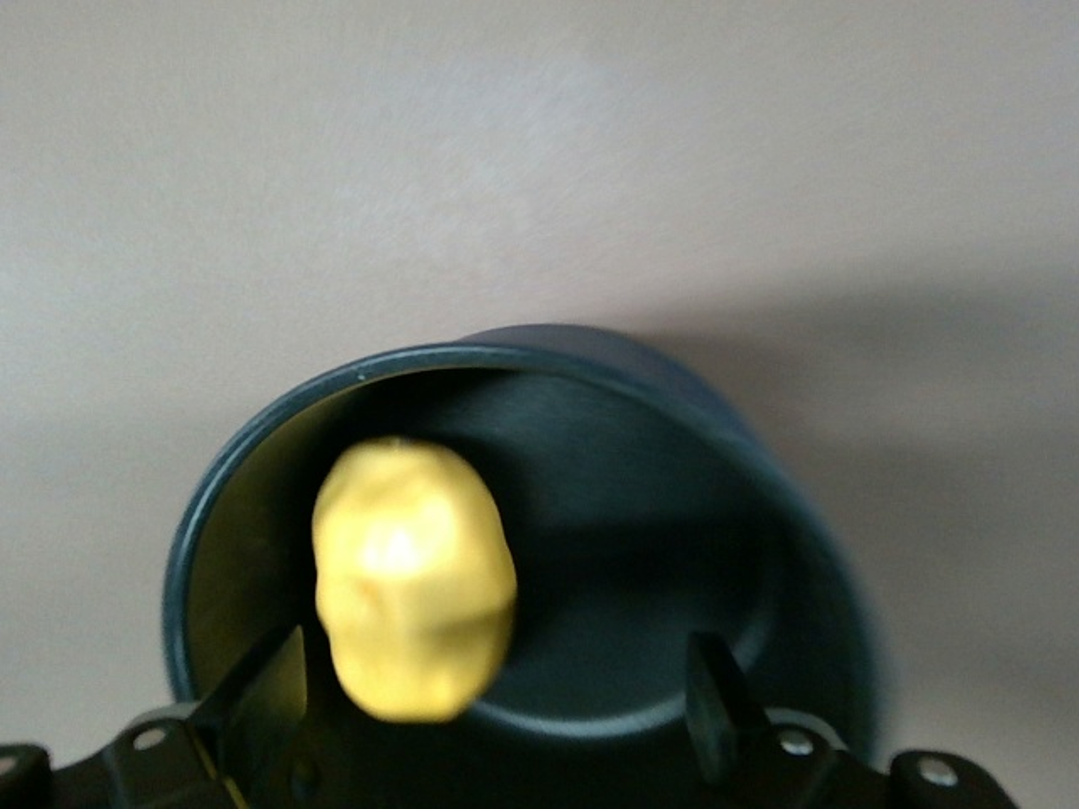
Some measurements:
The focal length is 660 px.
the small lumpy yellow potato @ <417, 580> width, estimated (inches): 2.2
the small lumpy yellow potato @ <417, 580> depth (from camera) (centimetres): 17.3
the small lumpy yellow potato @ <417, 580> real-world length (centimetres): 7.8
